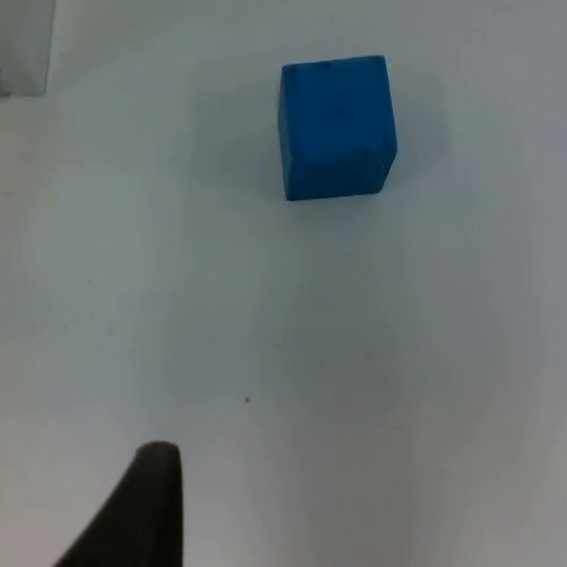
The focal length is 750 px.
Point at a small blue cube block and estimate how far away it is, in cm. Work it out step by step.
Position in the image: (339, 125)
Endpoints: (331, 61), (343, 196)
Size in pixels = sqrt((343 - 331)^2 + (196 - 61)^2) = 136 px
Actual size ≈ 6.7 cm
Distance = focal length * actual size / size in pixels = 750 * 6.7 / 136 = 36.9 cm
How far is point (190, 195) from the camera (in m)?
0.40
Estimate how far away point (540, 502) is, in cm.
34.1
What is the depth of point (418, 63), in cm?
41.2
